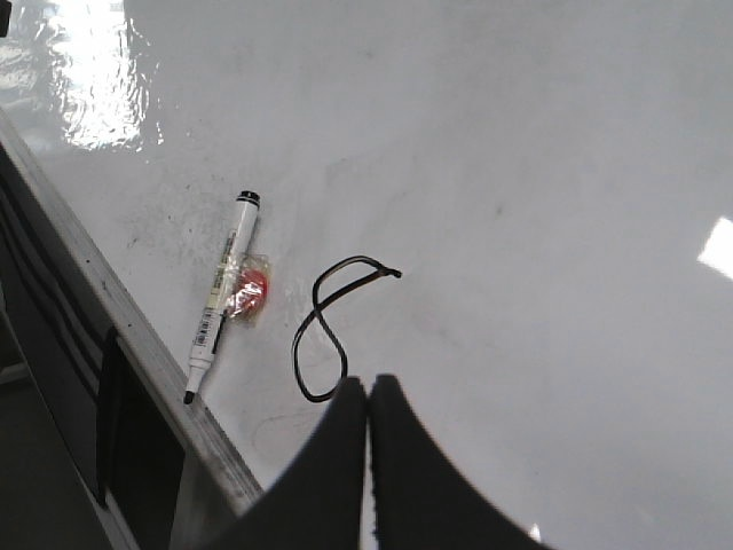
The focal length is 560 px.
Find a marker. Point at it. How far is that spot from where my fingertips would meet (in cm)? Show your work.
Where the fingertips would meet: pixel (374, 415), depth ≈ 11.7 cm
Marker: pixel (207, 337), depth ≈ 36.0 cm
Forward = object depth − fingertip depth = 36.0 − 11.7 = 24.3 cm
Right of the fingertips ≈ -10.5 cm
Down from the fingertips ≈ 1.6 cm
Straight-line distance = √(forward² + right² + down²) = √(24.3² + (-10.5)² + 1.6²) = 26.5 cm
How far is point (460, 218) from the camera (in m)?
0.332
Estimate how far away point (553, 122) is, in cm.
33.4
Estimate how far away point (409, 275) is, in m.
0.330
